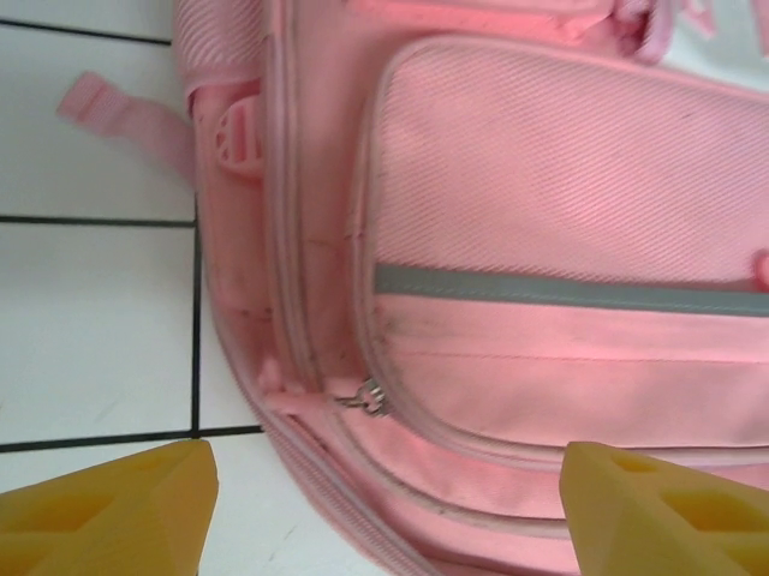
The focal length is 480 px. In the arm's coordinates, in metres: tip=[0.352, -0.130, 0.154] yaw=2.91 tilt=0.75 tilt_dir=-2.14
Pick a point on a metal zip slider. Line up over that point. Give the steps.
Metal zip slider: at (369, 399)
Where the gripper would land: (329, 440)
Error right in the image ~ 0.009 m
Error up in the image ~ 0.013 m
Image right, in the arm's axes = (cos(yaw), sin(yaw)) = (cos(2.91), sin(2.91)) = (-0.973, 0.230)
Image up, in the arm's axes = (-sin(yaw), cos(yaw)) = (-0.230, -0.973)
Move = error right * image right + error up * image up = 0.009 * (-0.973, 0.230) + 0.013 * (-0.230, -0.973) = (-0.012, -0.011) m
Target = tip + move = (0.352, -0.130) + (-0.012, -0.011) = (0.340, -0.141) m
Distance to move = sqrt((-0.012)**2 + (-0.011)**2) = 0.016 m
Lined up before moving (within 0.02 m)? 0.016 < 0.02, so yes
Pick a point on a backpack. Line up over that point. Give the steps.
Backpack: at (484, 228)
Where the gripper would land: (329, 440)
Error right in the image ~ 0.047 m
Error up in the image ~ 0.071 m
Image right, in the arm's axes = (cos(yaw), sin(yaw)) = (cos(2.91), sin(2.91)) = (-0.973, 0.230)
Image up, in the arm's axes = (-sin(yaw), cos(yaw)) = (-0.230, -0.973)
Move = error right * image right + error up * image up = 0.047 * (-0.973, 0.230) + 0.071 * (-0.230, -0.973) = (-0.062, -0.058) m
Target = tip + move = (0.352, -0.130) + (-0.062, -0.058) = (0.290, -0.188) m
Distance to move = sqrt((-0.062)**2 + (-0.058)**2) = 0.085 m
Lined up before moving (within 0.02 m)? 0.085 >= 0.02, so no
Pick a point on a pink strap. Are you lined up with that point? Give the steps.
Pink strap: at (94, 105)
Where the gripper would land: (329, 440)
Error right in the image ~ -0.108 m
Error up in the image ~ 0.154 m
Image right, in the arm's axes = (cos(yaw), sin(yaw)) = (cos(2.91), sin(2.91)) = (-0.973, 0.230)
Image up, in the arm's axes = (-sin(yaw), cos(yaw)) = (-0.230, -0.973)
Move = error right * image right + error up * image up = -0.108 * (-0.973, 0.230) + 0.154 * (-0.230, -0.973) = (0.070, -0.175) m
Target = tip + move = (0.352, -0.130) + (0.070, -0.175) = (0.422, -0.305) m
Distance to move = sqrt(0.070**2 + (-0.175)**2) = 0.188 m
Lined up (within 0.02 m)? 0.188 >= 0.02, so no
